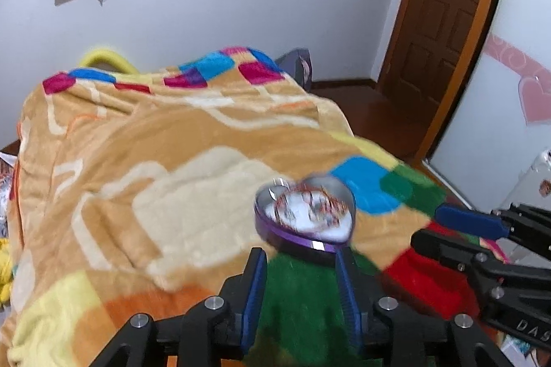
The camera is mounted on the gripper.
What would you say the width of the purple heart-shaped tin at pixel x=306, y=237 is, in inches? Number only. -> 3.6
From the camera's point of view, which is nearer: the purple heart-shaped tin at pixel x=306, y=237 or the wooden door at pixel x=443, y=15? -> purple heart-shaped tin
